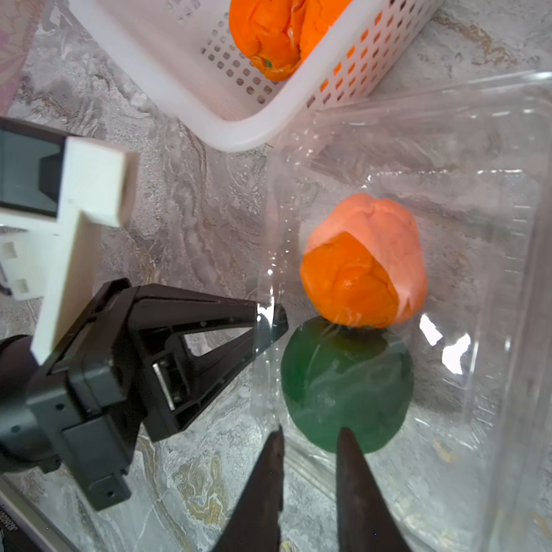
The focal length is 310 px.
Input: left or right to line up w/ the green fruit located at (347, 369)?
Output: right
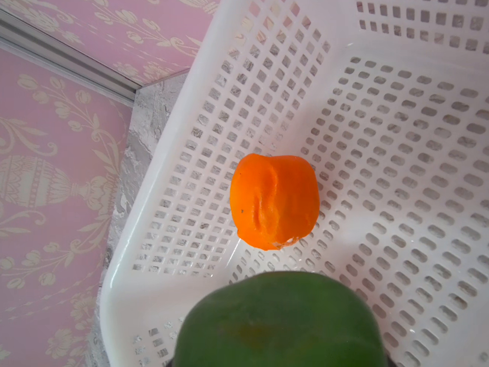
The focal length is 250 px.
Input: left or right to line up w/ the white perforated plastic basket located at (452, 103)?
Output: right
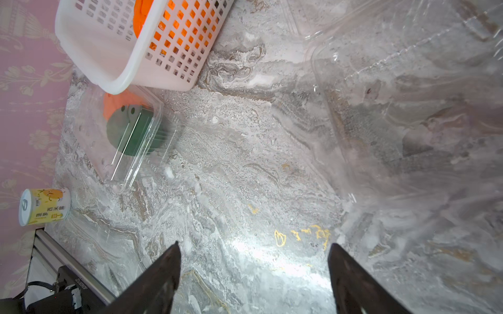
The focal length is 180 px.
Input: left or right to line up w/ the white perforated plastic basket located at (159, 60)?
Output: left
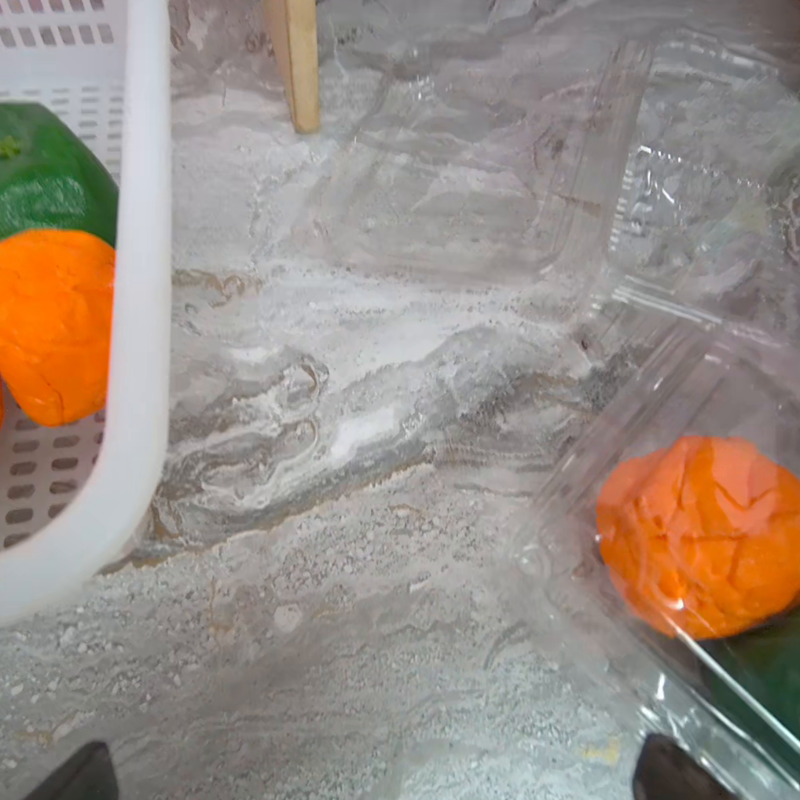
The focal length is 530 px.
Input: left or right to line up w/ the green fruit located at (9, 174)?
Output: left
